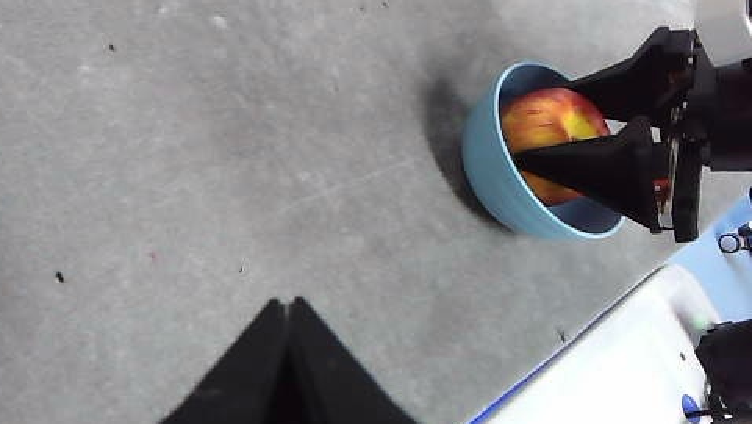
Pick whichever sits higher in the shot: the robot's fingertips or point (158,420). The robot's fingertips
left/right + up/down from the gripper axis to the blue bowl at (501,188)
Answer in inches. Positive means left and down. (-5.0, 4.1)
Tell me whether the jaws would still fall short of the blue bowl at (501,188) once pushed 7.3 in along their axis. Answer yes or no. Yes
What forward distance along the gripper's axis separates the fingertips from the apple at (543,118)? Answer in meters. 0.308
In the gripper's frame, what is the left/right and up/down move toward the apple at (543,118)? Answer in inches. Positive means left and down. (-6.1, 2.6)
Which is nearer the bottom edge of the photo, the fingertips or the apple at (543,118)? The fingertips
